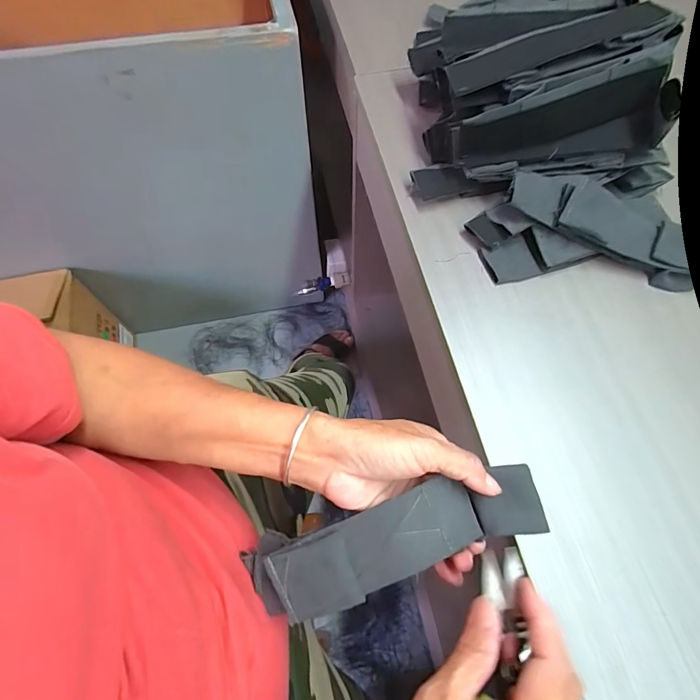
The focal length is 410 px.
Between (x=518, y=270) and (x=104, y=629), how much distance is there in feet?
1.337

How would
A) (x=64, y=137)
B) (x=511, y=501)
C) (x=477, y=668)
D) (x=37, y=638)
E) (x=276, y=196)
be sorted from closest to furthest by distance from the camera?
(x=37, y=638) < (x=477, y=668) < (x=511, y=501) < (x=64, y=137) < (x=276, y=196)

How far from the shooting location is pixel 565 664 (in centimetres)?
20.0

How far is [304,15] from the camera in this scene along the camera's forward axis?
51.33 inches

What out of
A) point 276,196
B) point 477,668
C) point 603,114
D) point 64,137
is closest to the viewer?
point 477,668

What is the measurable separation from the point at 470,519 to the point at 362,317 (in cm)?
77.6

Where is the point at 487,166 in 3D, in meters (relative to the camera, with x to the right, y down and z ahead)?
(0.141, -0.188, 0.416)

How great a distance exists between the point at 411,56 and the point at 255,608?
1.918 feet

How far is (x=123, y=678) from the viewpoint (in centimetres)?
18.0

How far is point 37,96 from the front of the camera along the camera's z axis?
62.6 cm

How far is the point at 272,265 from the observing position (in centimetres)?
115.6

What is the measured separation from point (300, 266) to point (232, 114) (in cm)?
47.6

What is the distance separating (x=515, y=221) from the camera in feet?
1.295

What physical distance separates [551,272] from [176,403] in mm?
361

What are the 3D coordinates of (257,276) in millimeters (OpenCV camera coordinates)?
(-267, -210, 1166)

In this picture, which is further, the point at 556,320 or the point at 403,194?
the point at 403,194

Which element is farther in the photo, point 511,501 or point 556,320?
point 556,320

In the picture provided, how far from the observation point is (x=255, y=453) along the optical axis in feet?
0.900

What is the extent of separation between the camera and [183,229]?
996 mm

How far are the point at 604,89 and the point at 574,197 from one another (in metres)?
0.096

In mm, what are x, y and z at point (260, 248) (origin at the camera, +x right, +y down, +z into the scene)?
(-244, -275, 1104)

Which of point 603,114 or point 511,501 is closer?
point 511,501

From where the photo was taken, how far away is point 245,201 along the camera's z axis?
0.968 m
